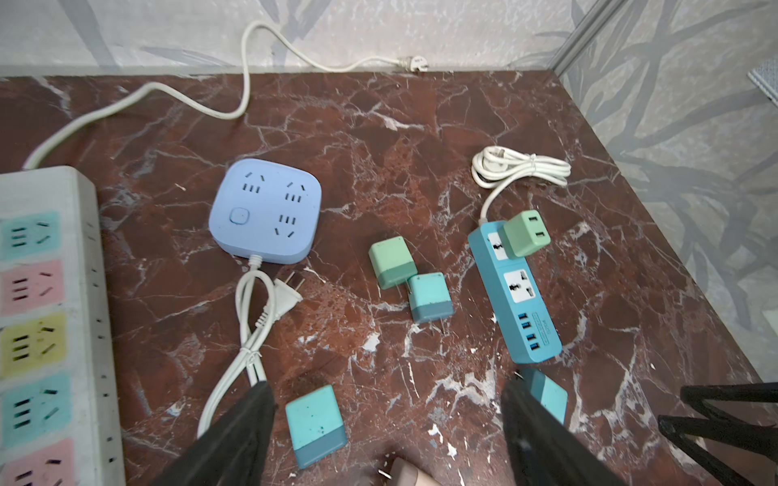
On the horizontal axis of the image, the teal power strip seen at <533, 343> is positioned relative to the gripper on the right.
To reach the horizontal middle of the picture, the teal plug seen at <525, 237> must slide left.
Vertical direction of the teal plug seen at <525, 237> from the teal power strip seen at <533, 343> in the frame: up
